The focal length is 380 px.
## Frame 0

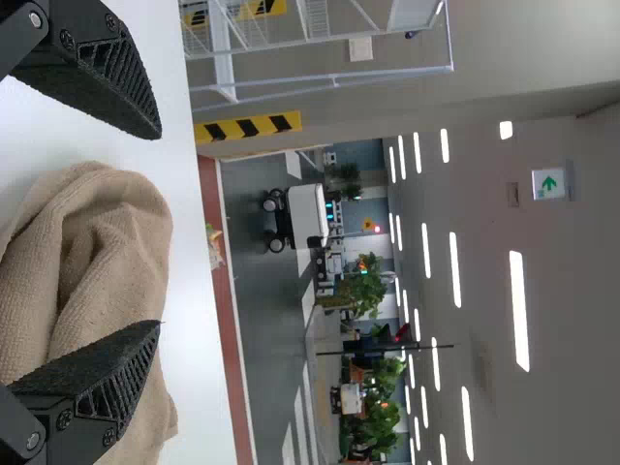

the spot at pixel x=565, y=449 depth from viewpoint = 10.9 feet
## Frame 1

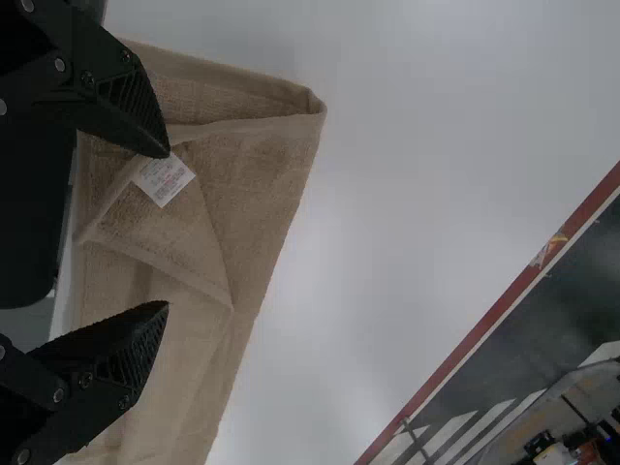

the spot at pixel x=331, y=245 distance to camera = 1.2 feet
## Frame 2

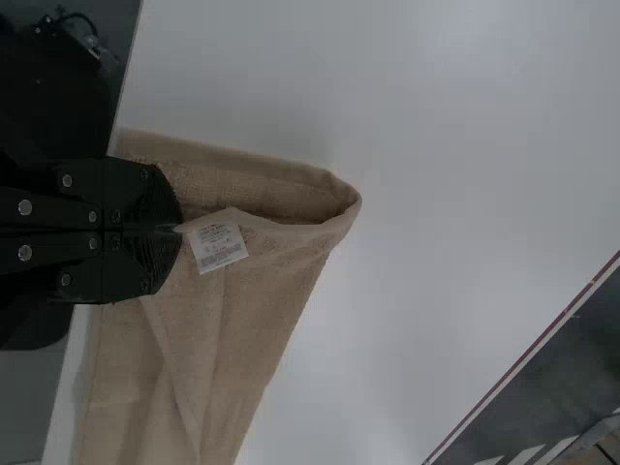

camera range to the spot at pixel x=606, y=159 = 1.2 feet
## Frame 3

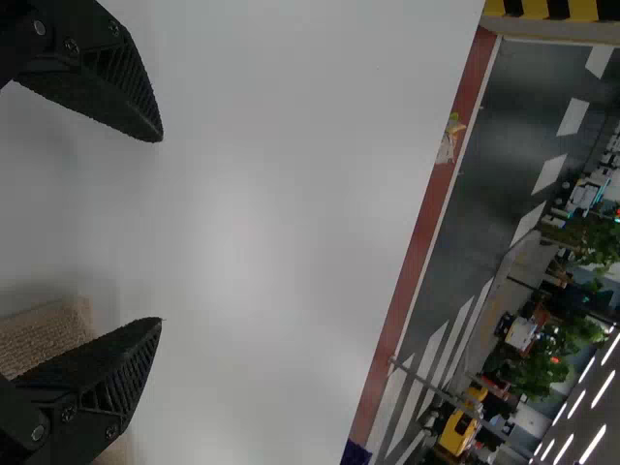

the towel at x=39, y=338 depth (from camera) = 0.7 feet
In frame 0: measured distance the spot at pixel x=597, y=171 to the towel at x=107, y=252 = 10.3 feet
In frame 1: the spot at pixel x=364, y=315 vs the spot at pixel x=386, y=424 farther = The spot at pixel x=386, y=424
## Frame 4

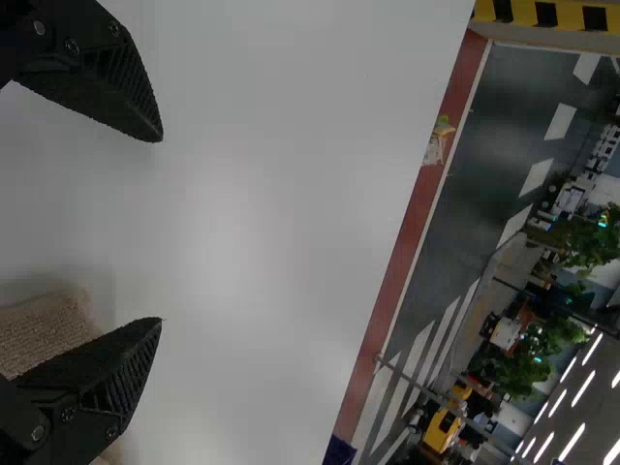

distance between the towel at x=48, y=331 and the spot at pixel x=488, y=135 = 12.8 feet
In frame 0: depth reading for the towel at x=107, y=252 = 0.8 feet
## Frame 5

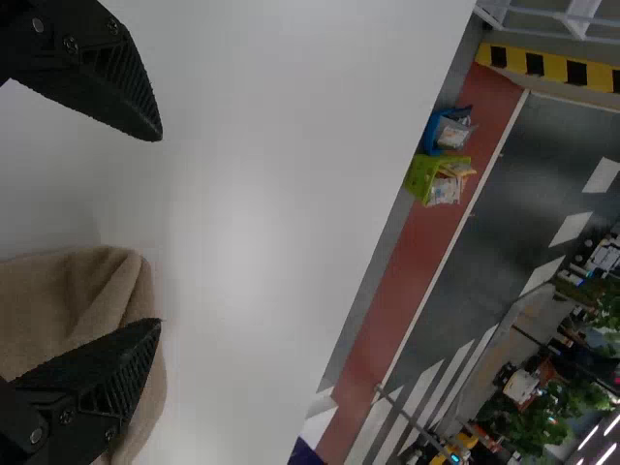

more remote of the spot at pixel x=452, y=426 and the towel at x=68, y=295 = The spot at pixel x=452, y=426
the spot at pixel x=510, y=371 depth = 27.4 feet
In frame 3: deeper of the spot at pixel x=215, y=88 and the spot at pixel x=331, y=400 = The spot at pixel x=331, y=400
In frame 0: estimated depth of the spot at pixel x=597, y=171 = 8.4 feet
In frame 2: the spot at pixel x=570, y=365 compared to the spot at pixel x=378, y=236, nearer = The spot at pixel x=378, y=236
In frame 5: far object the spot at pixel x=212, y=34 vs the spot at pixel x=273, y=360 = The spot at pixel x=273, y=360
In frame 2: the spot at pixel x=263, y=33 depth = 0.7 feet
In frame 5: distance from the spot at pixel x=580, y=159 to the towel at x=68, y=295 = 18.2 feet
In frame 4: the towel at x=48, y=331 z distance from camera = 0.7 feet
